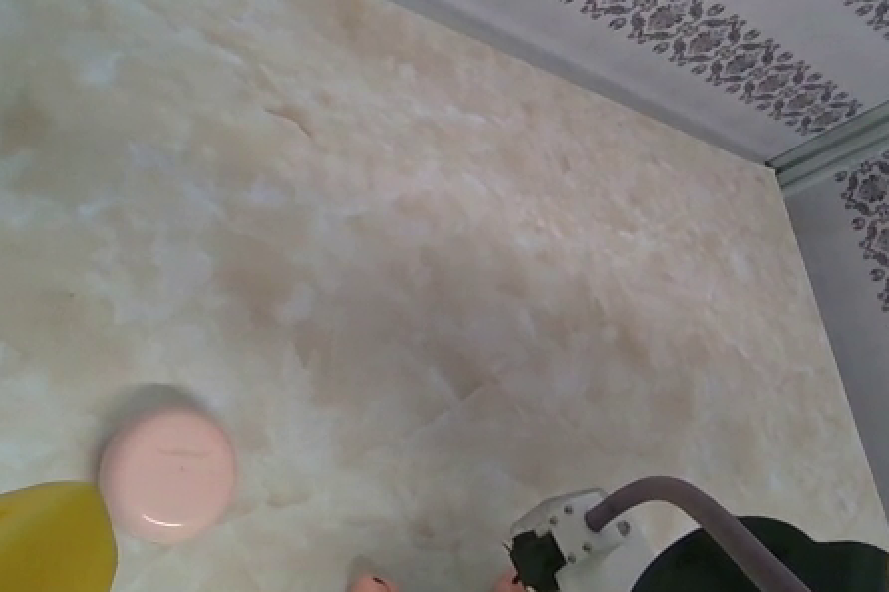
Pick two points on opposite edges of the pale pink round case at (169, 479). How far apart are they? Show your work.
True size ~ 4.7 cm
Edges: (148, 416), (189, 537)
Size in pixels = sqrt((189 - 148)**2 + (537 - 416)**2) = 128 px
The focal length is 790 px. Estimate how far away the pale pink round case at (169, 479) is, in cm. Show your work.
Distance = focal length * true size / size in pixels = 790 * 4.7 / 128 = 29.0 cm
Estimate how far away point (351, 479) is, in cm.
35.8
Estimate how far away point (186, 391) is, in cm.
32.1
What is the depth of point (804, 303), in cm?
77.6
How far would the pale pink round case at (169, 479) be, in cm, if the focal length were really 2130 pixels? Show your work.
Distance = focal length * true size / size in pixels = 2130 * 4.7 / 128 = 78.2 cm
